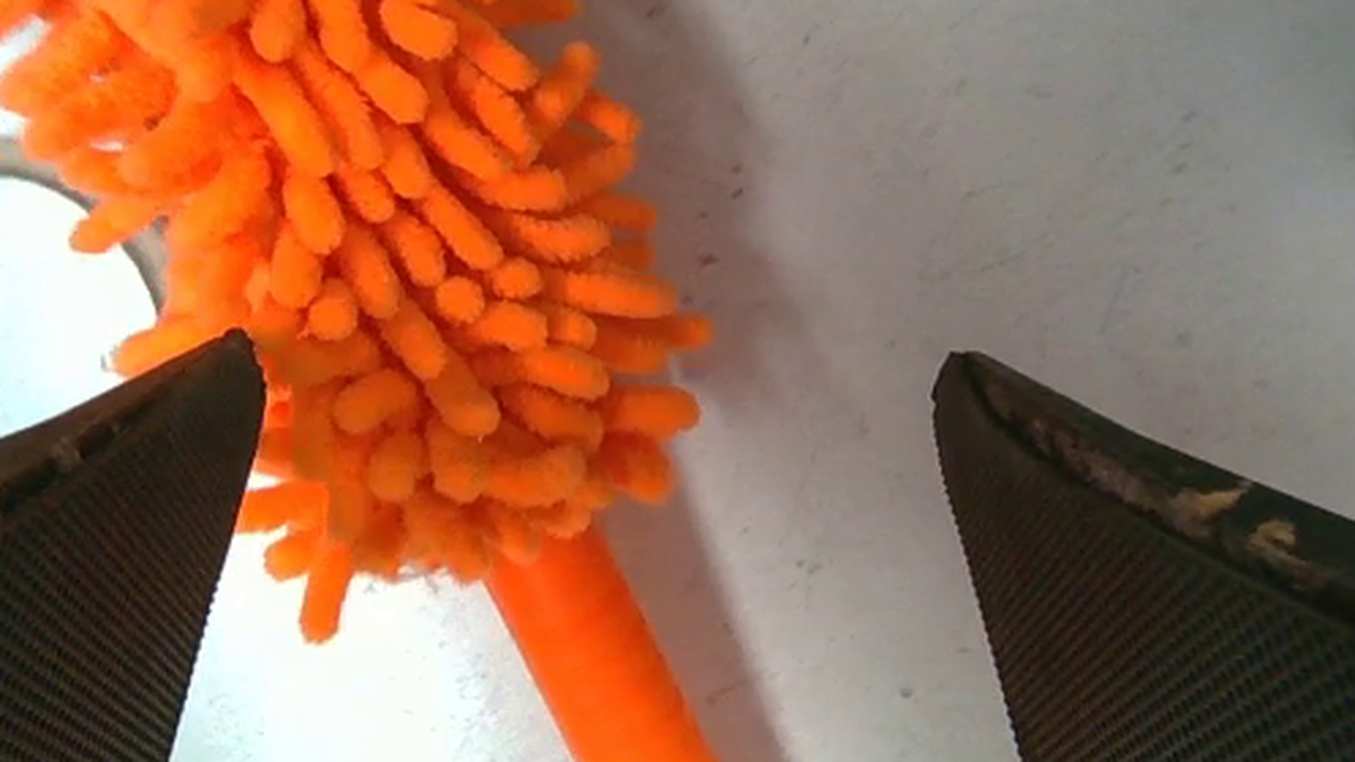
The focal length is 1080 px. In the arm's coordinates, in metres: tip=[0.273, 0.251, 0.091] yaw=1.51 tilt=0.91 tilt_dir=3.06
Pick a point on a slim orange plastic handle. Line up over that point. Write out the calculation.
Slim orange plastic handle: at (567, 605)
Spot straight below the gripper: (595, 355)
Offset right in the picture ~ -0.004 m
Offset up in the picture ~ -0.048 m
Picture right, in the arm's axes = (cos(yaw), sin(yaw)) = (cos(1.51), sin(1.51)) = (0.061, 0.998)
Picture up, in the arm's axes = (-sin(yaw), cos(yaw)) = (-0.998, 0.061)
Move = offset right * picture right + offset up * picture up = -0.004 * (0.061, 0.998) + (-0.048) * (-0.998, 0.061) = (0.048, -0.007) m
Goal = tip + move = (0.273, 0.251) + (0.048, -0.007) = (0.321, 0.244) m
Length of the move = sqrt(0.048**2 + (-0.007)**2) = 0.049 m
Lined up before the move (within 0.02 m)? 0.049 >= 0.02, so no
